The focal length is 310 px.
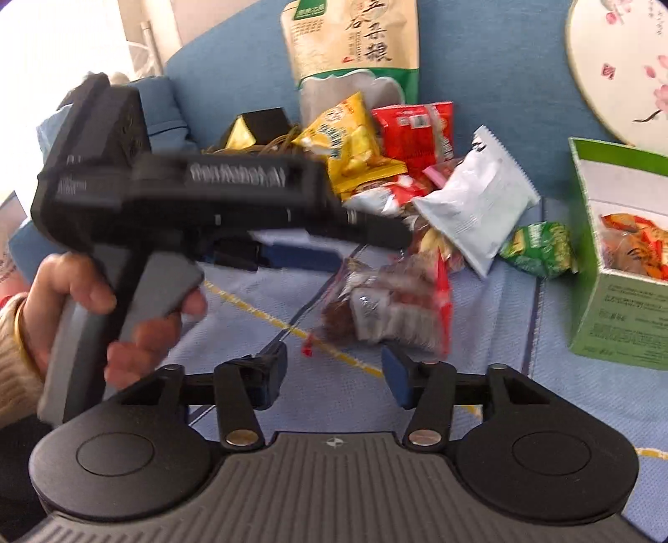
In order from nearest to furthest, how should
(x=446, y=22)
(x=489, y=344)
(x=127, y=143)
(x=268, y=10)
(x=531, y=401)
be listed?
(x=531, y=401) → (x=127, y=143) → (x=489, y=344) → (x=446, y=22) → (x=268, y=10)

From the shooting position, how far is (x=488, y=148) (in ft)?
0.624

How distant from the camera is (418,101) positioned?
0.314 m

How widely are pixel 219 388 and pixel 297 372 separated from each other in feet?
0.375

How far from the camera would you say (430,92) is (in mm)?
302

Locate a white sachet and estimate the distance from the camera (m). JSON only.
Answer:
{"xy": [476, 201], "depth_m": 0.197}

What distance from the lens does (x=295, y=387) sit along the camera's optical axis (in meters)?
0.176

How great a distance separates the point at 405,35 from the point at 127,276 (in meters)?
0.337

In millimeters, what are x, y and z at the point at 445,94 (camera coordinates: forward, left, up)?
(295, -121, 201)

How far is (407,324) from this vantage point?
170 mm

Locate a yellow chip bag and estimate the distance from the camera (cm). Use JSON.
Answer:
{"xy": [342, 138], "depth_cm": 26.5}

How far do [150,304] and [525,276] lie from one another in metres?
0.243

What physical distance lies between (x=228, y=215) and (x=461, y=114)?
30.3 cm

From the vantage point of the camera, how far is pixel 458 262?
0.701 ft

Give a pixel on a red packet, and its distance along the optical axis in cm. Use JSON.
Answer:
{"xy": [417, 132], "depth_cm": 28.3}

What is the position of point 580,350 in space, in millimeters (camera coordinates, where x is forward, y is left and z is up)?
(141, -147, -47)

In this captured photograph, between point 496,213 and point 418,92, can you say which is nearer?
point 496,213

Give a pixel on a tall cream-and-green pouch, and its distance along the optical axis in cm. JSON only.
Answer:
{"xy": [355, 46], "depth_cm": 27.5}

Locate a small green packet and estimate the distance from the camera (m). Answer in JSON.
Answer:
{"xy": [538, 248], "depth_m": 0.186}

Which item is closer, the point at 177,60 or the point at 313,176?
the point at 313,176

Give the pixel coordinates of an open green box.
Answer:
(618, 321)

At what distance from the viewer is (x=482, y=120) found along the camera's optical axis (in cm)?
28.8

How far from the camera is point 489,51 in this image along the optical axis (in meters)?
0.243
